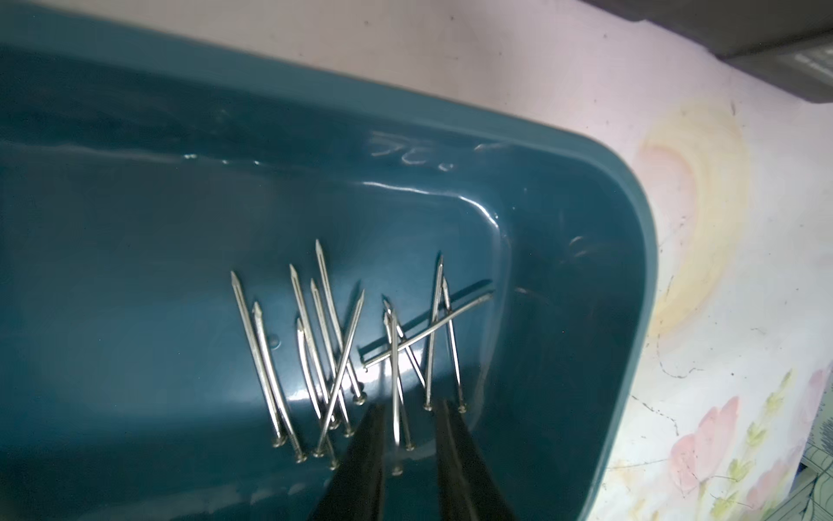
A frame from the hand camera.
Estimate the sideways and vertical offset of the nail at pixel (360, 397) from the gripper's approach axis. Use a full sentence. The alignment correction needed for the nail at pixel (360, 397) in the gripper frame is 23 millimetres left and 29 millimetres down.
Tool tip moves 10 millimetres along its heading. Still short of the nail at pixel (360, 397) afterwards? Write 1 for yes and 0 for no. 1
